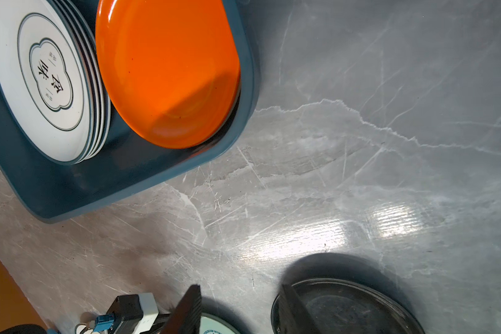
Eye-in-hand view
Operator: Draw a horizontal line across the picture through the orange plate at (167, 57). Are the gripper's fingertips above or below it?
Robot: below
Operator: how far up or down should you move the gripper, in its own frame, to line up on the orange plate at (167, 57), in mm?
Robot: up 93mm
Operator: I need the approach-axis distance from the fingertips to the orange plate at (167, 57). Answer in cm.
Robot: 16.2cm
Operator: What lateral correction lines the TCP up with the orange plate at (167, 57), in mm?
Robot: left 65mm
